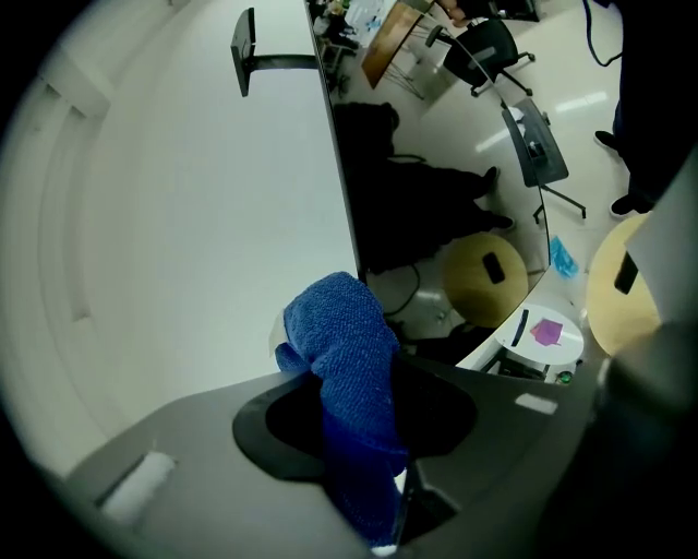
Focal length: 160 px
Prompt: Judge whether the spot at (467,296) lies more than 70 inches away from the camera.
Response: no

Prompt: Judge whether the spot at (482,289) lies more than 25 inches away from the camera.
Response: yes

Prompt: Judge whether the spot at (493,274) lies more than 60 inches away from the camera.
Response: no

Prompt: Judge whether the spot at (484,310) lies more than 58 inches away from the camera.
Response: no

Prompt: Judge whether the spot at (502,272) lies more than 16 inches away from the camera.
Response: yes

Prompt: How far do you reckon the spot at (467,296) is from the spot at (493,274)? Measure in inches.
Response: about 9.0 inches

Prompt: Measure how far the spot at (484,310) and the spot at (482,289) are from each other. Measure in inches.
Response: about 5.3 inches

